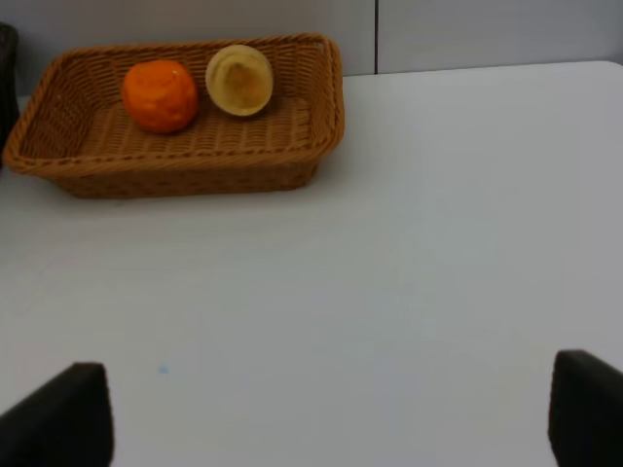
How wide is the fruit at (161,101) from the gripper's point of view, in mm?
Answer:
approx. 68 millimeters
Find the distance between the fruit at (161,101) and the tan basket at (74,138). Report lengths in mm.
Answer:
approx. 103 millimeters
